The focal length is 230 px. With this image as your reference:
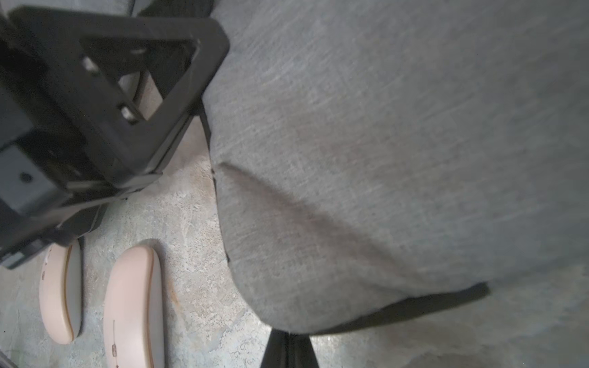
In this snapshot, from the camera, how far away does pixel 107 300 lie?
0.178m

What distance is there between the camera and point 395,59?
0.269ft

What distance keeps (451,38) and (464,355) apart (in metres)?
0.114

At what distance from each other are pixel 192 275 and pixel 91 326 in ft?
0.556

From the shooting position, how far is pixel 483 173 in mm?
73

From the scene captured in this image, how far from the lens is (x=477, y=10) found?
76mm

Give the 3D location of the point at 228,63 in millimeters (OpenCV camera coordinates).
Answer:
(-31, -52, 109)

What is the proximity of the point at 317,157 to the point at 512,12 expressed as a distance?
7.2cm

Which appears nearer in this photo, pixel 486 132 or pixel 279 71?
pixel 486 132

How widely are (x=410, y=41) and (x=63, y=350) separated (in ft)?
1.396

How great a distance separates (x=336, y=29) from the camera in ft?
0.293

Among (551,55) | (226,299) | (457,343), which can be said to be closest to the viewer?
(551,55)

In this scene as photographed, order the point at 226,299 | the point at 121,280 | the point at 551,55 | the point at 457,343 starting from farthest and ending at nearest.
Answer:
1. the point at 121,280
2. the point at 226,299
3. the point at 457,343
4. the point at 551,55

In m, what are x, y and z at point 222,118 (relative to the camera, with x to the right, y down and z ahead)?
(-0.032, -0.027, 0.103)

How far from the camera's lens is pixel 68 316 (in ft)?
0.724

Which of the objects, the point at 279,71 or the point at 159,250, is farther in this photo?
the point at 159,250

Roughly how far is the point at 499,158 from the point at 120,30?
0.494ft

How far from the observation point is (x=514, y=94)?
0.234 feet

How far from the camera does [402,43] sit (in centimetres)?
8.1

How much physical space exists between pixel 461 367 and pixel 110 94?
0.182 metres

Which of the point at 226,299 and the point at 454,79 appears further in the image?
the point at 226,299

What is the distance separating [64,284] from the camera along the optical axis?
0.229 meters

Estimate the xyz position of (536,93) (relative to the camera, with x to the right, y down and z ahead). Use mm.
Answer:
(72, -25, 70)
